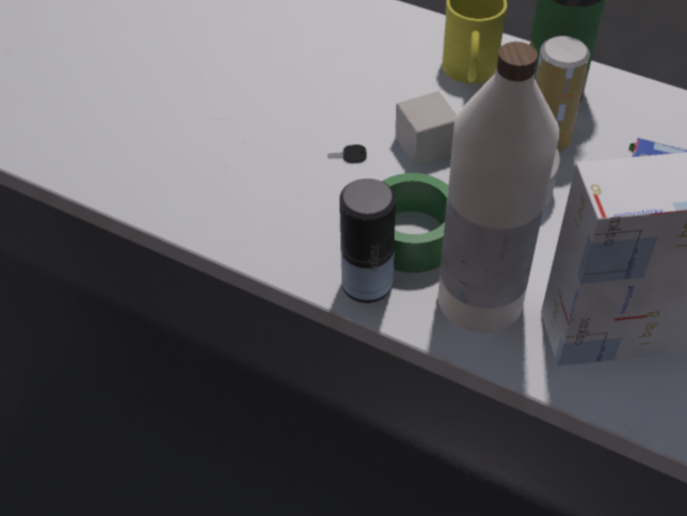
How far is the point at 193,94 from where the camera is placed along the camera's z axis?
3.869 ft

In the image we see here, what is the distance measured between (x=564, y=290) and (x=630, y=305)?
0.196 feet

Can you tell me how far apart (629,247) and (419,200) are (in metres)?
0.30

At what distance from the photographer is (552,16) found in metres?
1.06

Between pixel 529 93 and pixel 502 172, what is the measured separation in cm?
6.8

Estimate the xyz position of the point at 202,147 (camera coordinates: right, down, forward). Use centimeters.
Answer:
(-16.6, -12.9, 111.8)

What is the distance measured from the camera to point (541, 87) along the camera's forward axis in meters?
1.04

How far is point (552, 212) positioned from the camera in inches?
41.10

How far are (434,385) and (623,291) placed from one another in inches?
42.77

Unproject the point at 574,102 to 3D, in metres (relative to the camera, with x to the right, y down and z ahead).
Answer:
(0.257, -0.173, 1.044)

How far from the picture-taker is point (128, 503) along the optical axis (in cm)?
174.3

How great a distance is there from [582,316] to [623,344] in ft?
0.24

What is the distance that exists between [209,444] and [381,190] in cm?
106.2

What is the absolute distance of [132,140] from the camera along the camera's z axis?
44.39 inches

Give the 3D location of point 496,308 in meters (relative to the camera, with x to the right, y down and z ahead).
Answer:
(0.148, 0.048, 0.912)

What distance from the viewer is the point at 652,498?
172.8 centimetres

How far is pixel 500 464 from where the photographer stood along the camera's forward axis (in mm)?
1778

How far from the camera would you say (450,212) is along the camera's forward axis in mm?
850
